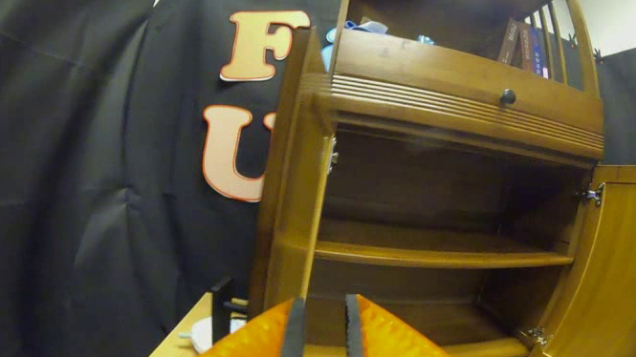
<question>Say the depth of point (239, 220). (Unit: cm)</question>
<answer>97.2 centimeters</answer>
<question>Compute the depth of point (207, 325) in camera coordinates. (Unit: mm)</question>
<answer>554 millimeters</answer>
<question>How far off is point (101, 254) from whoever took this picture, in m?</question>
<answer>0.726 meters</answer>
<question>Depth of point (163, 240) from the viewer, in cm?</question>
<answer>94.2 centimeters</answer>
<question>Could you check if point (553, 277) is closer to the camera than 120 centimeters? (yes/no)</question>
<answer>yes</answer>
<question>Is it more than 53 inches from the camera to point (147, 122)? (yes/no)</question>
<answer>no</answer>
